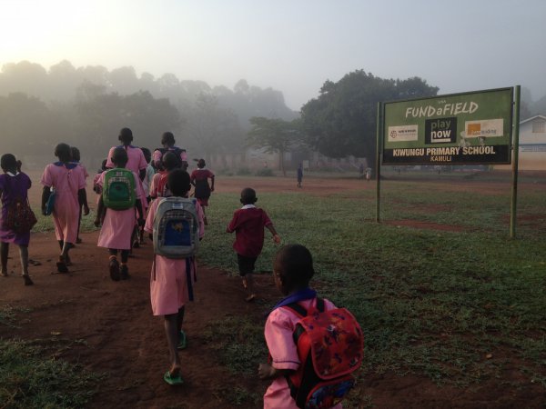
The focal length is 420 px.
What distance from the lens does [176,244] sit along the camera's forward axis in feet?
11.2

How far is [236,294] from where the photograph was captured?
5602 mm

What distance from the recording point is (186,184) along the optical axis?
3596mm

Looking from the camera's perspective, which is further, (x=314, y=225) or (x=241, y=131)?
(x=241, y=131)

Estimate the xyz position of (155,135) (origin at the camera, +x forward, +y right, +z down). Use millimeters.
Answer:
(56094, -15554, -9068)

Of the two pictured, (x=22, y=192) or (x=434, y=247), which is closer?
(x=22, y=192)

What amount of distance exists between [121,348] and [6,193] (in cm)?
298

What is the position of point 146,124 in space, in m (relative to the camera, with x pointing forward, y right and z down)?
(54.88, -16.27, -10.28)

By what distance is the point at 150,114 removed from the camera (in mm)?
54969

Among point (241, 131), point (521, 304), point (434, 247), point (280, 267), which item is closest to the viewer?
point (280, 267)

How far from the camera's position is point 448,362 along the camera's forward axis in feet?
12.6

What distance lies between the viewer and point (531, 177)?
37.2 meters

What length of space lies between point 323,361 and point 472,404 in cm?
203

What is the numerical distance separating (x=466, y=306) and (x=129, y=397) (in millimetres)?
3978

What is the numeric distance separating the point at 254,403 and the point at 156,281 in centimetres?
123

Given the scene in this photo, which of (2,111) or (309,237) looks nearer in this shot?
(309,237)

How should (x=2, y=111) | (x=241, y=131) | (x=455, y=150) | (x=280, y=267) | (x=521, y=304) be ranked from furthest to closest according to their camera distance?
(x=241, y=131)
(x=2, y=111)
(x=455, y=150)
(x=521, y=304)
(x=280, y=267)

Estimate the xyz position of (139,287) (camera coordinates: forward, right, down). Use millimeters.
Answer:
(5594, -1755, 1096)

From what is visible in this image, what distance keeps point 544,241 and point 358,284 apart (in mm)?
5505

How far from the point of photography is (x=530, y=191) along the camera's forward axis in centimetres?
2262

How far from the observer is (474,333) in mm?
4422

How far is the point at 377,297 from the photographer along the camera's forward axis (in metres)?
5.49

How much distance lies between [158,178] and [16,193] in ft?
5.99
